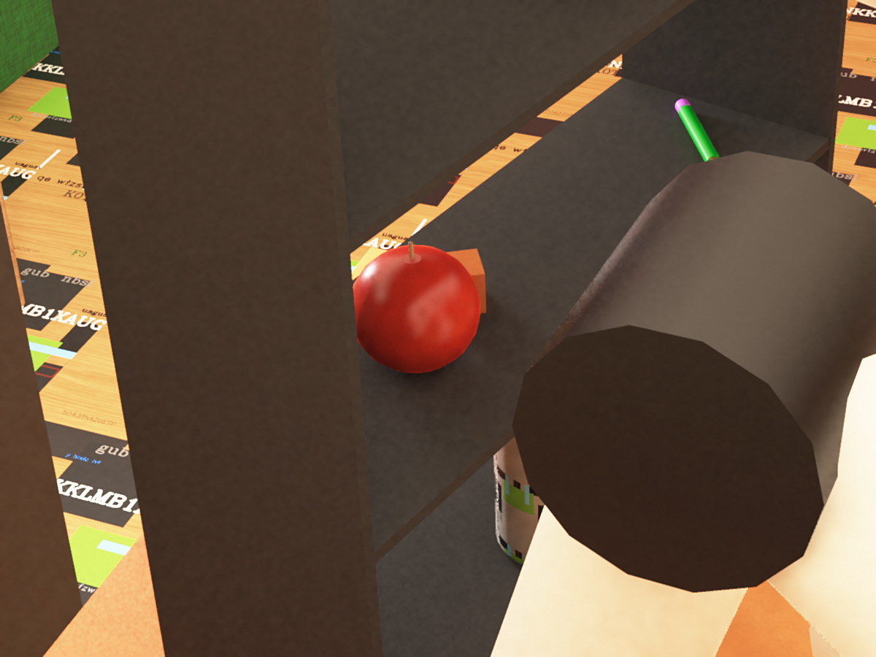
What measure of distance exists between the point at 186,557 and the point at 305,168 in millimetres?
298

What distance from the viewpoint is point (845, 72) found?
141.56 inches

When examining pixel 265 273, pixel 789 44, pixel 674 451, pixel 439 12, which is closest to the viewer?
pixel 674 451

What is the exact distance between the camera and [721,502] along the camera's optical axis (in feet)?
1.801

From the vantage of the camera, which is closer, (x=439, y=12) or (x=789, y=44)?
(x=439, y=12)

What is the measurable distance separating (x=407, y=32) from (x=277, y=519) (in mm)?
257

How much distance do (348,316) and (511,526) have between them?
356 mm

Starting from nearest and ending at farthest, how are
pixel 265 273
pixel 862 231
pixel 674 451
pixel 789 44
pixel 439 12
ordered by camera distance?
1. pixel 674 451
2. pixel 862 231
3. pixel 265 273
4. pixel 439 12
5. pixel 789 44

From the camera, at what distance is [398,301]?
3.288ft

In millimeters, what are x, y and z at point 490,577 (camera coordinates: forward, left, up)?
(1171, -32, -152)

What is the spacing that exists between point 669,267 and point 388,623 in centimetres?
63.0

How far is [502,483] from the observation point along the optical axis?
1.151 metres

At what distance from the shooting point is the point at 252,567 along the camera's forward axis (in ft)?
3.230

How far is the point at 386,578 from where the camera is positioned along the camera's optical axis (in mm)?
1174

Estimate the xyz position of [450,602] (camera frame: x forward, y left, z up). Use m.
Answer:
(1.154, -0.008, -0.166)

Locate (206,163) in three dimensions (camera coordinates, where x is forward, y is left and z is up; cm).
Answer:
(84.2, 10.2, 7.3)

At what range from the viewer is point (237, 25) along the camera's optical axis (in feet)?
2.575

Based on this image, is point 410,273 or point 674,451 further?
point 410,273

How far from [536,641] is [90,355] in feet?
7.791

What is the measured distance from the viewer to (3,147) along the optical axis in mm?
3496

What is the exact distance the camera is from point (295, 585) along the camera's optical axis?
0.968m

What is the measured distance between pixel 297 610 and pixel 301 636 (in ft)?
0.058

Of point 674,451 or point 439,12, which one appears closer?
point 674,451
